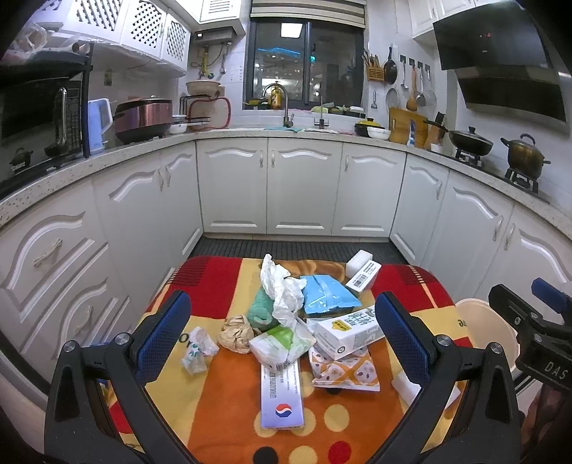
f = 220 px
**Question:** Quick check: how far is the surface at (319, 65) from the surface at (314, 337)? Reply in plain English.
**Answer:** It's about 209.8 cm.

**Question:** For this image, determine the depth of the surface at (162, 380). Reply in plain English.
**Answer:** Depth: 21.0 cm.

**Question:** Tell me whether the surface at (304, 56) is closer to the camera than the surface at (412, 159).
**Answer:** no

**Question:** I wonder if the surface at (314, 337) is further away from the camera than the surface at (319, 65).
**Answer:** no

